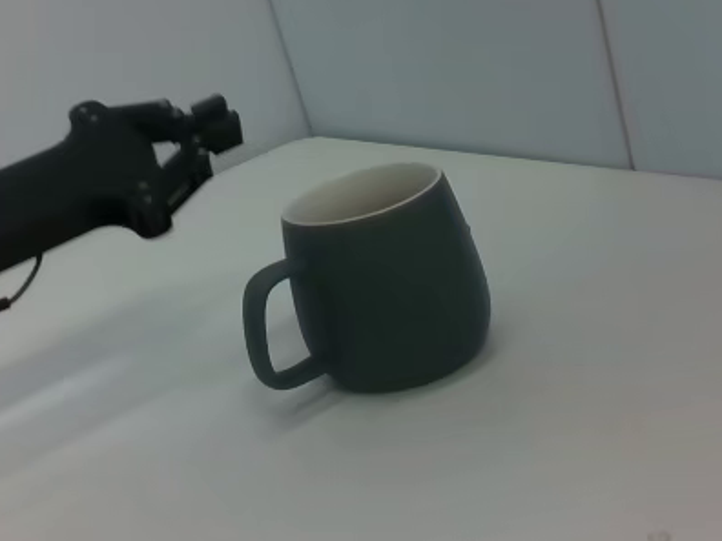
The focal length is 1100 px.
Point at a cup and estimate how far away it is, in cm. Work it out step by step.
Location: (383, 270)
Edge pixels: (244, 314), (477, 256)
Size in pixels = sqrt((477 - 244)**2 + (314 - 256)**2) = 240 px
Actual size ~ 11.5 cm
Depth = focal length * actual size / size in pixels = 1100 * 11.5 / 240 = 52.7 cm
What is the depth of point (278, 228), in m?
0.798
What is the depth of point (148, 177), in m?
0.553
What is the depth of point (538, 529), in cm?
39.3
